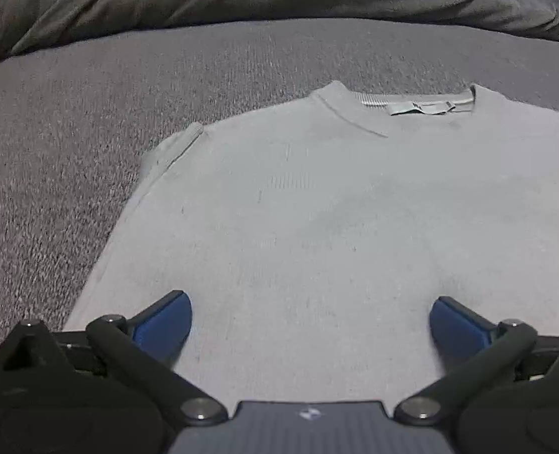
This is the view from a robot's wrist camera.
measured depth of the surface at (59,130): 0.360 metres
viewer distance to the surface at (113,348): 0.084 metres
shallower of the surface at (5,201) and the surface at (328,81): the surface at (5,201)
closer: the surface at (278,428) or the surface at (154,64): the surface at (278,428)
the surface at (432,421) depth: 0.058 metres
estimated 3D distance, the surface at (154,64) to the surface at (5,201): 0.307 metres
